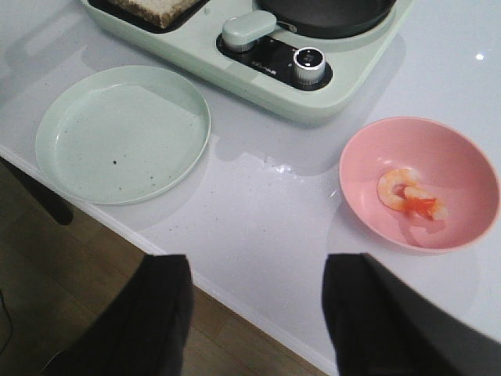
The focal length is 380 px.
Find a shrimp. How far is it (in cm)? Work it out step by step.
Position in the image: (397, 179)
Edge pixels: (387, 206), (403, 168)
Apparent size = √((403 − 387)² + (206 − 168)²) = 41 px
Actual size ≈ 4.1 cm
Distance = focal length × actual size / apparent size = 380 × 4.1 / 41 = 38.0 cm
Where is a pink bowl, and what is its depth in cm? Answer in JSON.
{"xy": [456, 172], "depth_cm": 36.4}
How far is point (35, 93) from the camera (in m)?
0.47
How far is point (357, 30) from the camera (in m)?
0.42
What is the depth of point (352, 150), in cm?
35.7
